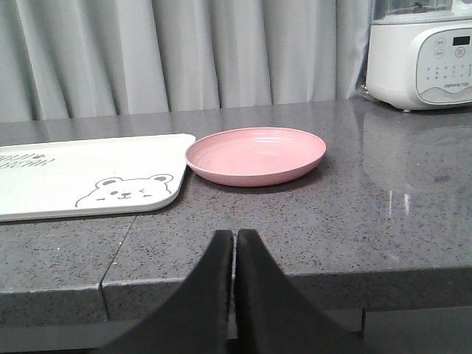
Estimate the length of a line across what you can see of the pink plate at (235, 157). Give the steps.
Real size ≈ 18.6 cm
Endpoints: (186, 157), (321, 157)
Size in the image = 321 - 186 = 135 px
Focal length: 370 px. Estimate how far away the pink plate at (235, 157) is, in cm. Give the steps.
Depth = focal length × real size / size in the image = 370 × 18.6 / 135 = 51.0 cm
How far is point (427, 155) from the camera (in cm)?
51.5
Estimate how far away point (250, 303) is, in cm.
7.7
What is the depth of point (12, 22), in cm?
86.1
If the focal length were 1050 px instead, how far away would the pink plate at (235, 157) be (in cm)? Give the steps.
Depth = focal length × real size / size in the image = 1050 × 18.6 / 135 = 144.7 cm
